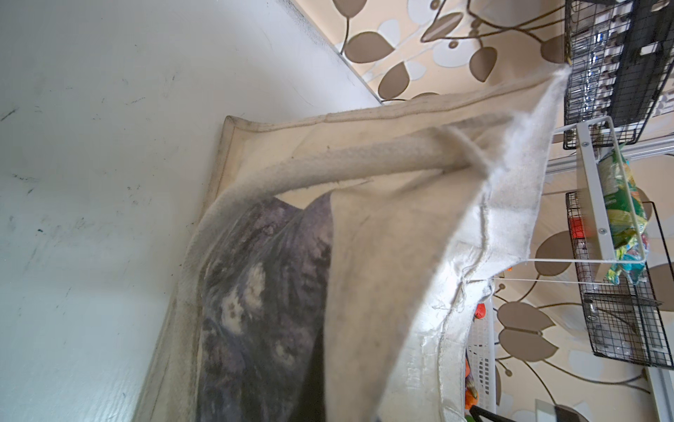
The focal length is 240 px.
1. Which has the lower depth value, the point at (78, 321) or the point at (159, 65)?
the point at (78, 321)
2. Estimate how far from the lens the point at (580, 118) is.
14.6 in
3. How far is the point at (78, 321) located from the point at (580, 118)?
26.0 in
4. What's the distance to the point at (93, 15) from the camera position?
8.5 in
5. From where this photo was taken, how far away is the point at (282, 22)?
15.0 in
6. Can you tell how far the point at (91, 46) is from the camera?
8.4 in
